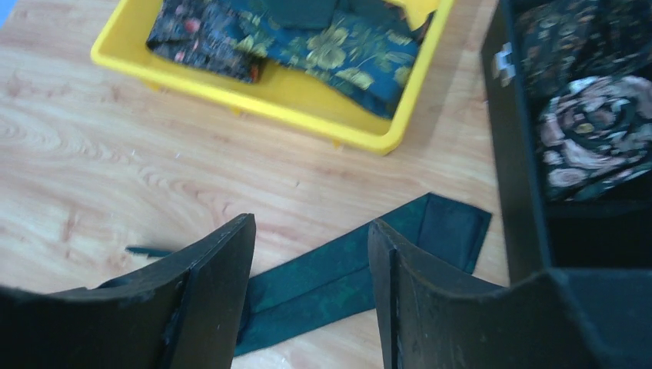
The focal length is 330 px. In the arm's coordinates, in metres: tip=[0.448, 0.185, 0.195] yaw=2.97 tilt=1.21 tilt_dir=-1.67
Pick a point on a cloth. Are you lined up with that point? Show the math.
Cloth: pixel (593, 130)
Where the gripper would land if lowered straight down: (355, 259)
Gap right in the picture: about 0.175 m
Gap up in the picture: about 0.072 m
Picture right, in the arm's axes = (cos(yaw), sin(yaw)) = (cos(2.97), sin(2.97)) = (-0.985, 0.171)
Picture up, in the arm's axes = (-sin(yaw), cos(yaw)) = (-0.171, -0.985)
Move = gap right * picture right + gap up * picture up = 0.175 * (-0.985, 0.171) + 0.072 * (-0.171, -0.985) = (-0.185, -0.041) m
New position = tip + move = (0.448, 0.185) + (-0.185, -0.041) = (0.263, 0.144) m
Length of the move = sqrt((-0.185)^2 + (-0.041)^2) = 0.189 m
Lined up (within 0.02 m)? 0.189 >= 0.02, so no
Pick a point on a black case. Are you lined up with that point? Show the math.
Black case: pixel (593, 234)
Where the gripper would land if lowered straight down: (355, 259)
Gap right in the picture: about 0.181 m
Gap up in the picture: about 0.009 m
Picture right, in the arm's axes = (cos(yaw), sin(yaw)) = (cos(2.97), sin(2.97)) = (-0.985, 0.171)
Picture up, in the arm's axes = (-sin(yaw), cos(yaw)) = (-0.171, -0.985)
Move = gap right * picture right + gap up * picture up = 0.181 * (-0.985, 0.171) + 0.009 * (-0.171, -0.985) = (-0.180, 0.022) m
New position = tip + move = (0.448, 0.185) + (-0.180, 0.022) = (0.268, 0.207) m
Length of the move = sqrt((-0.180)^2 + 0.022^2) = 0.181 m
Lined up (within 0.02 m)? 0.181 >= 0.02, so no
